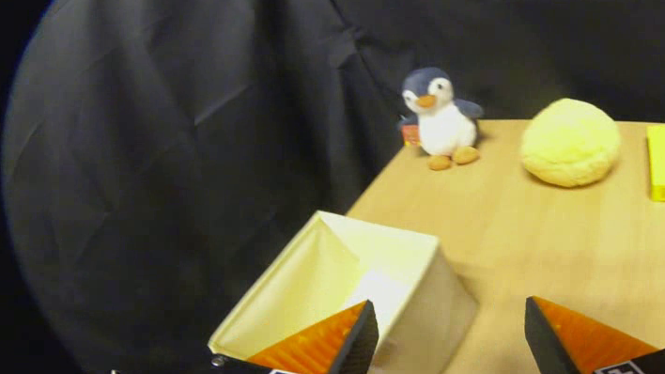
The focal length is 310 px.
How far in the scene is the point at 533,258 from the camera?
0.33 m

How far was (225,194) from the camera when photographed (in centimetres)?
87.0

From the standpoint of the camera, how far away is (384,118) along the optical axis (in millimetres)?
1001

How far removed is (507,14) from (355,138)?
656 mm

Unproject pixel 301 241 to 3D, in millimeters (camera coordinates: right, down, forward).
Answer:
(-40, 74, 374)

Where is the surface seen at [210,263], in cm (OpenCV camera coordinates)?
(-38.3, 25.1, 85.4)

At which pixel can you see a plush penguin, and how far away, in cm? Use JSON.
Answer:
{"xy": [439, 116], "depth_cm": 55.1}

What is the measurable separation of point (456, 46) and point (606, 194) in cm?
55.2

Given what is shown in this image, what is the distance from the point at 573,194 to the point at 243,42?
3.045 feet

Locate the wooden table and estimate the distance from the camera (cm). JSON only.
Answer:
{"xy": [632, 271], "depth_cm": 22.2}

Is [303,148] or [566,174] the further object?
[303,148]

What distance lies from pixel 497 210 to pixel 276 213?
690 millimetres

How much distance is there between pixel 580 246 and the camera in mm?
297

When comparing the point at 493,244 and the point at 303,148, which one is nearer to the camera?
the point at 493,244

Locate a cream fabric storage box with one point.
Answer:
[397, 271]

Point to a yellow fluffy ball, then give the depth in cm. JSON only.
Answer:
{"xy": [570, 144], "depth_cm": 33.3}

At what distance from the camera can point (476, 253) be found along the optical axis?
40.2 cm

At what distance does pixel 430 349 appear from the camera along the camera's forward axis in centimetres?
25.9

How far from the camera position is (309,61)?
900mm

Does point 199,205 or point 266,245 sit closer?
point 199,205

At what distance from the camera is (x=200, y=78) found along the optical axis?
2.524 ft
